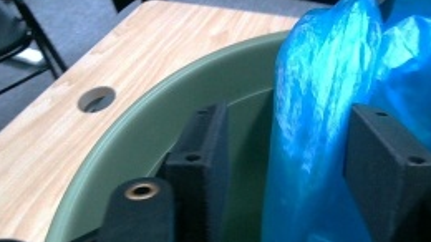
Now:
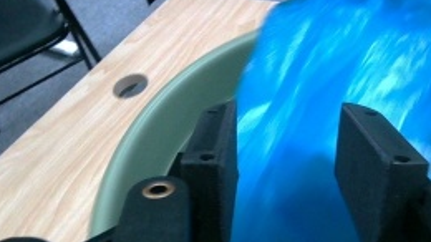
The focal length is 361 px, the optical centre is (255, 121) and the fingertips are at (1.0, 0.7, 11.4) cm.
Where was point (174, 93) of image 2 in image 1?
[149, 106]
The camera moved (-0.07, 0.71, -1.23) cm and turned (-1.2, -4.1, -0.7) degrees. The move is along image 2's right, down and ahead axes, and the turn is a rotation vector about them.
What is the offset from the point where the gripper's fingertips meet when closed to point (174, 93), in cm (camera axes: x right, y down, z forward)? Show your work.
Match in image 1: (149, 106)
Lens distortion: small
With the camera's turn undone = (149, 106) rotated by (1.2, 4.1, 0.7) degrees = (177, 98)
Shift in y = 98 − 93 = 5 px, too small to triangulate
Depth by eye ≈ 18.1 cm
Right of the camera = (x − centre x) × depth ÷ focal length = (174 − 255) × 18.1 ÷ 361 = -4.1 cm
Down from the camera = (y − centre y) × depth ÷ focal length = (93 − 121) × 18.1 ÷ 361 = -1.4 cm
Offset = (right, down, depth) − fingertips = (-4.1, -1.4, 18.1) − (1.0, 0.7, 11.4) = (-5.1, -2.1, 6.7) cm
Between the fingers? no
